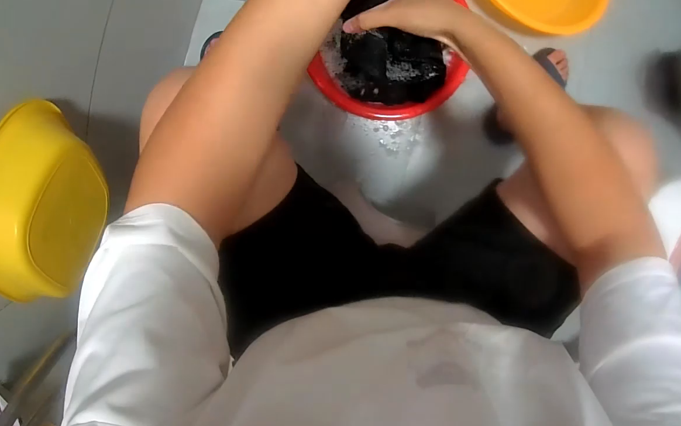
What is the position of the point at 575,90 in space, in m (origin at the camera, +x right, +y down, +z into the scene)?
(0.644, -0.345, 0.810)

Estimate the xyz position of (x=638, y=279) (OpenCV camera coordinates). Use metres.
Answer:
(0.236, 0.057, 0.213)

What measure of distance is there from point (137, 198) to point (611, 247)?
406mm

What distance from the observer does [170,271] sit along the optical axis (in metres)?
0.229

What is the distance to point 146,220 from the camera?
238 millimetres

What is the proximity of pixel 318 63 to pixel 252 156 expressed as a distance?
0.520 m

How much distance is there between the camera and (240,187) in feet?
0.994

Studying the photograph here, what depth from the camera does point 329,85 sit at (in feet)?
2.367

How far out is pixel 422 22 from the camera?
328 mm

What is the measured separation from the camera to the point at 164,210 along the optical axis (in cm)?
24.4

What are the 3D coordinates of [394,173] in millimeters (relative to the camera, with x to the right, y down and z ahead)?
(132, -97, 877)

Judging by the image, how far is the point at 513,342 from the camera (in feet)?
0.929

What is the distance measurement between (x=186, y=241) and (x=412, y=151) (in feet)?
2.297

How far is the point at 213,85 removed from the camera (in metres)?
0.236

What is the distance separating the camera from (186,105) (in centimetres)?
24.2
